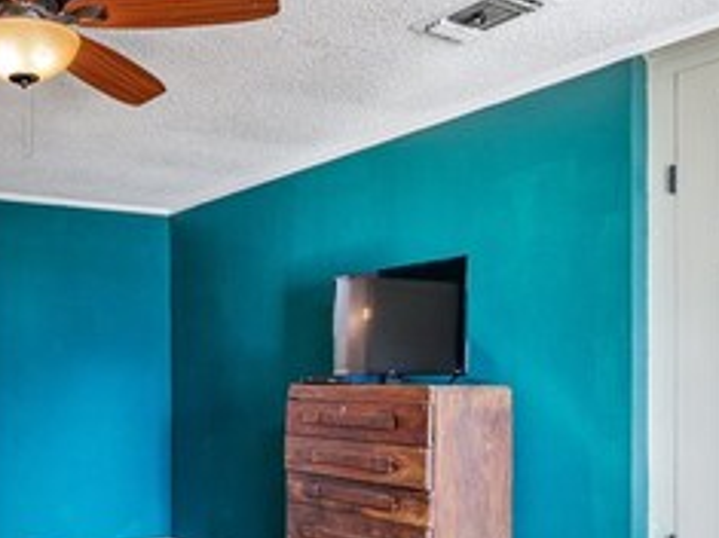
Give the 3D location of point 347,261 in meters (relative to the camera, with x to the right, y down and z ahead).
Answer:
(-0.10, -0.02, 4.36)

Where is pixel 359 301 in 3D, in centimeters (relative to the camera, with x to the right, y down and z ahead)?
(-3, 15, 375)

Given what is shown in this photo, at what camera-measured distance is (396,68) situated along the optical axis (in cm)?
337

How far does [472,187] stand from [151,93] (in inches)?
65.0

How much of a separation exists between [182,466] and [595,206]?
3.14 m

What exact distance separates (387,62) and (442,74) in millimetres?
283

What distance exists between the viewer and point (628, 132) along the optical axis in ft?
11.0

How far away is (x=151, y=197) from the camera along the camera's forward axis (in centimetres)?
522

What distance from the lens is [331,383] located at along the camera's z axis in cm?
369

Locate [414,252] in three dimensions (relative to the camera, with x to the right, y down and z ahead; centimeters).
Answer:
(21, -6, 403)

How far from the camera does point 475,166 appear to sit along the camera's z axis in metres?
3.82

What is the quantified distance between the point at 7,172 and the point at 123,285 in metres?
1.20

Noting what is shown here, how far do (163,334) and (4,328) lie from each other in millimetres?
1102

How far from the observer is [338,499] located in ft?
11.4

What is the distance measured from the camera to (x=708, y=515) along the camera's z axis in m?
3.11

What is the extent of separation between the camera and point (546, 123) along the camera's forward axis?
3594 millimetres

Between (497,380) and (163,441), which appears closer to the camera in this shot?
(497,380)

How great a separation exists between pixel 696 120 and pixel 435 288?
1037mm

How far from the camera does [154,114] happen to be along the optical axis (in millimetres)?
3646
